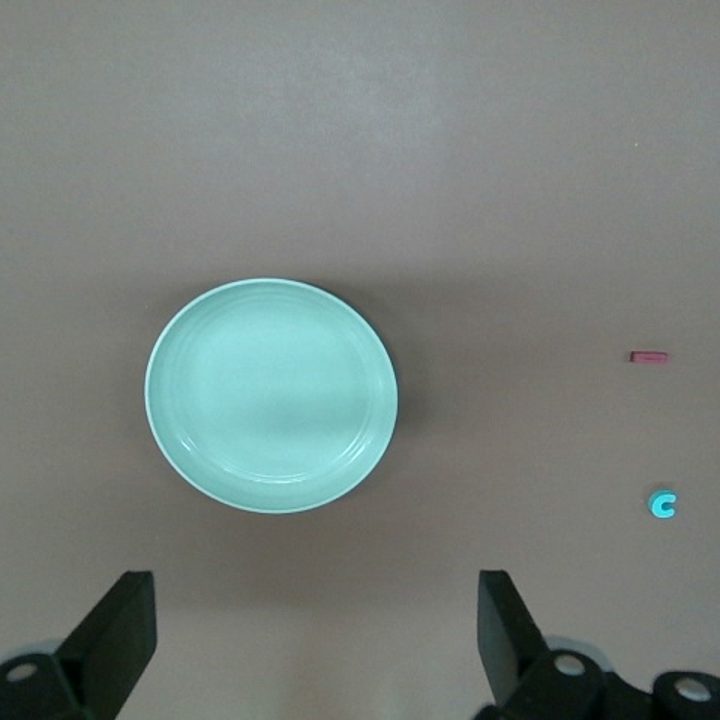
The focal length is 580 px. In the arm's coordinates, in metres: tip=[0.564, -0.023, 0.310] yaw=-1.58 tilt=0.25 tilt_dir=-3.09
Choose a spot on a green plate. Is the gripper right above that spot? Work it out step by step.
Green plate: pixel (270, 381)
Where the gripper would land: (334, 317)
Offset right in the image ≈ -0.054 m
Offset up in the image ≈ -0.053 m
Image right, in the arm's axes = (cos(yaw), sin(yaw)) = (cos(-1.58), sin(-1.58)) = (-0.009, -1.000)
Image up, in the arm's axes = (-sin(yaw), cos(yaw)) = (1.000, -0.009)
Move = offset right × image right + offset up × image up = -0.054 × (-0.009, -1.000) + (-0.053) × (1.000, -0.009) = (-0.053, 0.054) m
Goal = tip + move = (0.564, -0.023) + (-0.053, 0.054) = (0.511, 0.031) m
Length of the move = √((-0.053)² + 0.054²) = 0.076 m
Lined up (within 0.02 m)? 0.076 ≥ 0.02, so no
